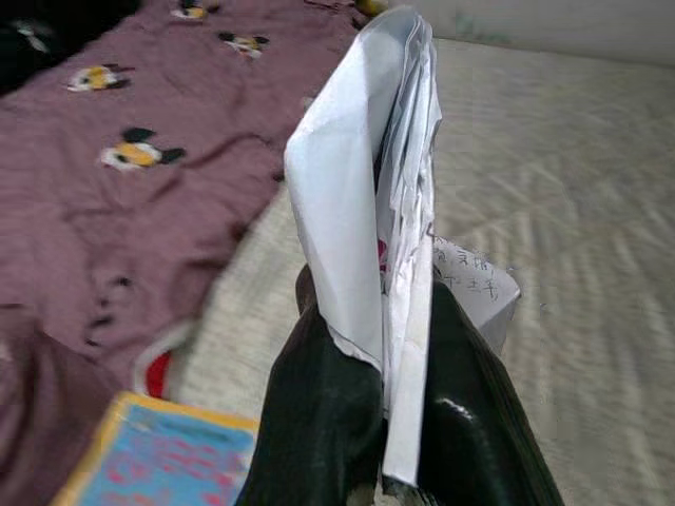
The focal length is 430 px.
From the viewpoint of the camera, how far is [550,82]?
972 mm

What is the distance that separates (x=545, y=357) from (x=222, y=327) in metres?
0.36

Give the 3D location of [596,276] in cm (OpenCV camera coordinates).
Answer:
(33.9, 3.3, 55.4)

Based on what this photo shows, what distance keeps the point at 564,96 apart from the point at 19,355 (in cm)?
103.9

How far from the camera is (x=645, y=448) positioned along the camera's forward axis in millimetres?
401

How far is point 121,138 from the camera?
2.367 ft

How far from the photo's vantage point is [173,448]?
37.6 centimetres

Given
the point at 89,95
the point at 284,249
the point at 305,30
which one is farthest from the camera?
the point at 305,30

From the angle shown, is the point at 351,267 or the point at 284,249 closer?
the point at 351,267

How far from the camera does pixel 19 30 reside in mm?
1068

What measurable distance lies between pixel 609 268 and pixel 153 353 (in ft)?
1.85

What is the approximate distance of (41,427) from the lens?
0.34 m

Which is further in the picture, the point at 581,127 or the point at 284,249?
the point at 581,127

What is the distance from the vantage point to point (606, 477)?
0.38 metres

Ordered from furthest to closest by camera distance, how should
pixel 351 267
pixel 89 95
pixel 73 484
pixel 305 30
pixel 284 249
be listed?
pixel 305 30 → pixel 89 95 → pixel 284 249 → pixel 73 484 → pixel 351 267

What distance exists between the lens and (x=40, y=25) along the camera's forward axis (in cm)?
107.3

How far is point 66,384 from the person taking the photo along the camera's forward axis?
1.192 ft

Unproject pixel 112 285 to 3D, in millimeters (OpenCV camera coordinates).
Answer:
(-247, 38, 478)

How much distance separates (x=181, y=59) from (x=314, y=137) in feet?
3.30

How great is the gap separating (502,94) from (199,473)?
2.956 ft

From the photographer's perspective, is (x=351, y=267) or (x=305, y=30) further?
(x=305, y=30)

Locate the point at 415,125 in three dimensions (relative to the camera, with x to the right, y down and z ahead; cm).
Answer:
(1.5, -2.3, 8.0)

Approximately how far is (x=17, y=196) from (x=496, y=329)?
0.70 m
